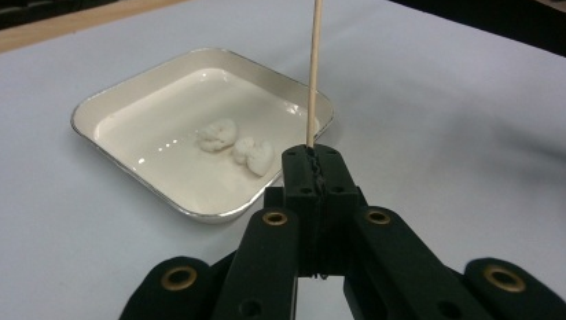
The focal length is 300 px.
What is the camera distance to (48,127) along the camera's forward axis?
21.9 cm

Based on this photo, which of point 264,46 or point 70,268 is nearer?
point 70,268

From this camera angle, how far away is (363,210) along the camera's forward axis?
75mm

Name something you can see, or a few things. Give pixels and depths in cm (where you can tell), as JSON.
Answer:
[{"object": "thin wooden skewer", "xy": [313, 72]}, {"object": "tray", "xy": [92, 110], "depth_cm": 21.8}]

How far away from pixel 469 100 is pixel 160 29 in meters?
0.343

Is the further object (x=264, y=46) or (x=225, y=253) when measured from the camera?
(x=264, y=46)

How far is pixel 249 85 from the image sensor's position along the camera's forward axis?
0.910 feet

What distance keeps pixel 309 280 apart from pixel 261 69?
0.610ft

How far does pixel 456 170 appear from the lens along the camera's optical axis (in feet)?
0.756

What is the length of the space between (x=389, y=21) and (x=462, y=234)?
13.32 inches

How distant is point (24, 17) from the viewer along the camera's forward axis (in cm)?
150.9

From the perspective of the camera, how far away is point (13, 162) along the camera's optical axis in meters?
0.194

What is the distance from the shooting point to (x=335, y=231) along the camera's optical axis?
0.257 ft

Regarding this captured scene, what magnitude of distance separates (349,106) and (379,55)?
0.383 ft

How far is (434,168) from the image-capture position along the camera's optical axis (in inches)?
9.06

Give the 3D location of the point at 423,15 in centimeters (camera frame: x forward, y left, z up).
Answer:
(45.4, -21.4, 22.0)

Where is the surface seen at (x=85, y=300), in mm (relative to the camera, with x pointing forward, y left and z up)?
(143, 96, -68)

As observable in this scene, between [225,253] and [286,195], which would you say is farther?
[225,253]
